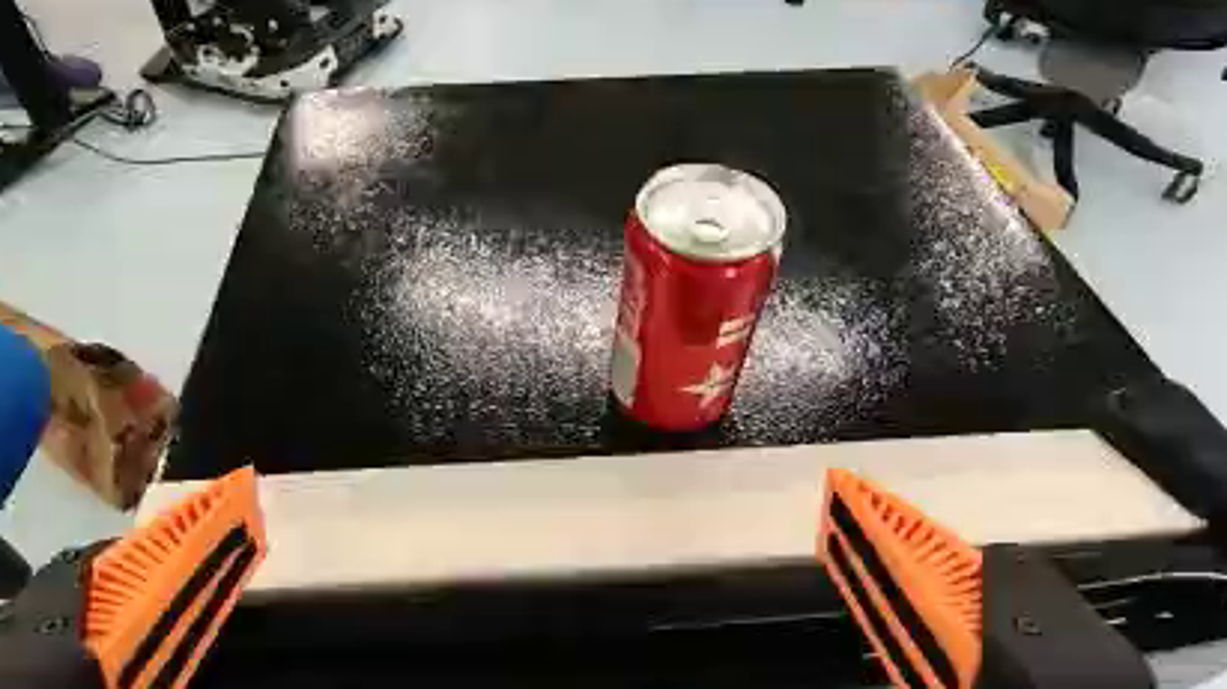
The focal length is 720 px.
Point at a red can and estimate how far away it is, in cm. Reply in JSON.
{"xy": [685, 329], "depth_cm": 26.6}
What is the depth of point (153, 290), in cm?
155.9
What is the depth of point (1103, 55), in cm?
164.8
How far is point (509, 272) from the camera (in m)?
0.398
